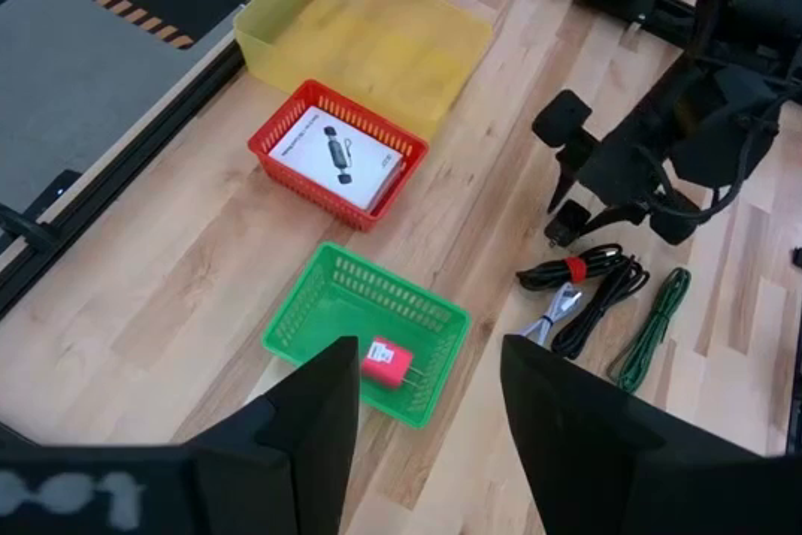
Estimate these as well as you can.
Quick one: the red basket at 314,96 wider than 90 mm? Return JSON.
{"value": true}
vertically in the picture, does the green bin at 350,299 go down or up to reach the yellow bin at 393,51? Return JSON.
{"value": "up"}
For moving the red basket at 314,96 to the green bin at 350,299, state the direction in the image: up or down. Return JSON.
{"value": "down"}
